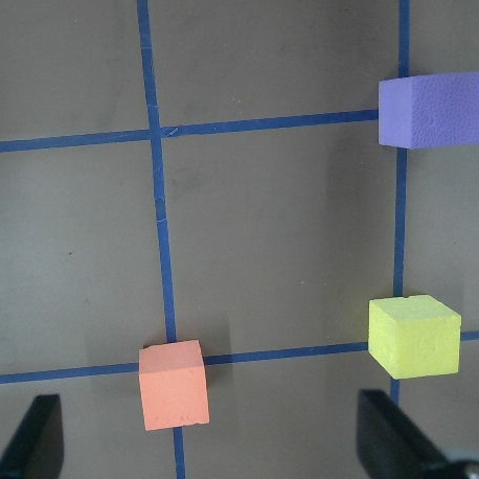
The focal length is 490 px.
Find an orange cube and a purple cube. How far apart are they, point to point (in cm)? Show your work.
Orange cube: pixel (172, 371), depth ≈ 44.6 cm
Purple cube: pixel (432, 110), depth ≈ 39.9 cm
Gap across the image ≈ 31.3 cm
Depth gap = 44.6 - 39.9 = 4.7 cm
Total distance = √(gap across the image² + depth gap²) = √(31.3² + 4.7²) = 31.7 cm
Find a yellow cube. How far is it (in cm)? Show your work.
Location: (413, 332)
Opposite edges: (414, 296), (414, 377)
Size in pixels = 377 - 296 = 81 px
True size ≈ 8.0 cm
Depth = focal length · true size / size in pixels = 490 · 8.0 / 81 = 48.4 cm
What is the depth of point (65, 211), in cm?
47.2
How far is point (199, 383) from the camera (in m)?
0.449
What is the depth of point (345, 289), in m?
0.498
